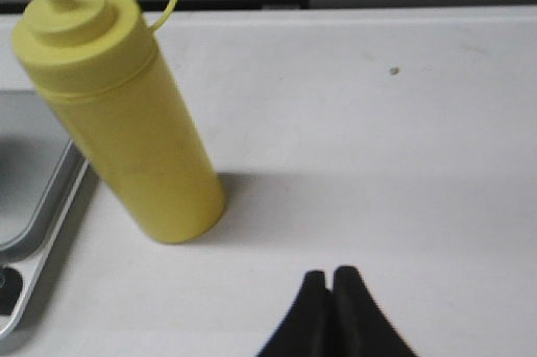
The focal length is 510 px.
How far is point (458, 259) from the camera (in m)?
0.334
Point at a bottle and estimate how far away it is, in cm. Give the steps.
Location: (84, 44)
Edge pixels: (61, 120), (163, 60)
Size in pixels = sqrt((163 - 61)**2 + (120 - 60)**2) = 118 px
Real size ~ 5.7 cm
Distance = focal length * real size / size in pixels = 510 * 5.7 / 118 = 24.6 cm
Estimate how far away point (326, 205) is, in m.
0.366
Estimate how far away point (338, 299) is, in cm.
9.6
